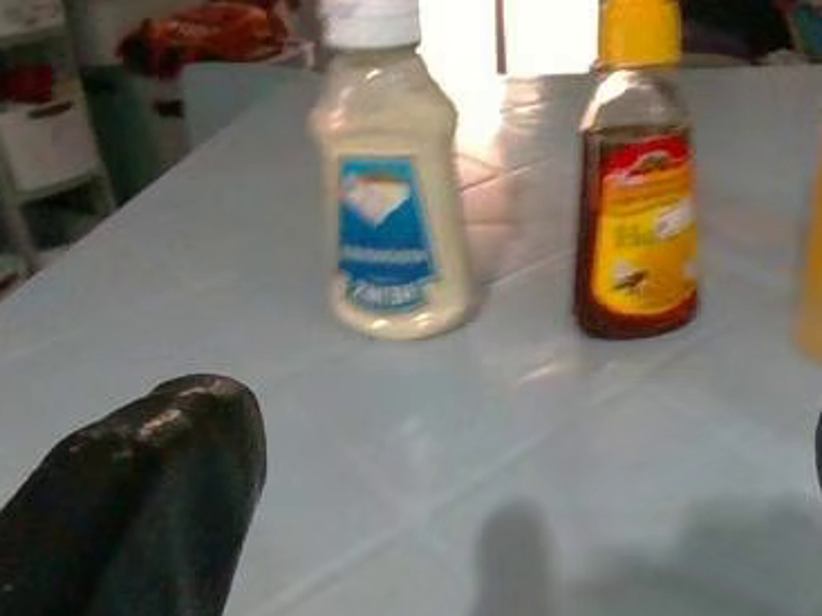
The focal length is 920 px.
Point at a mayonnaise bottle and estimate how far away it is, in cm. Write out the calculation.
Location: (384, 124)
Endpoints: (323, 167), (454, 151)
Size in pixels = sqrt((454 - 323)**2 + (167 - 151)**2) = 132 px
Actual size ~ 5.3 cm
Distance from the camera = focal length * actual size / size in pixels = 920 * 5.3 / 132 = 36.9 cm
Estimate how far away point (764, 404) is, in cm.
34.7
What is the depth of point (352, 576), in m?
0.275
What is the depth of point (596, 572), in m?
0.272
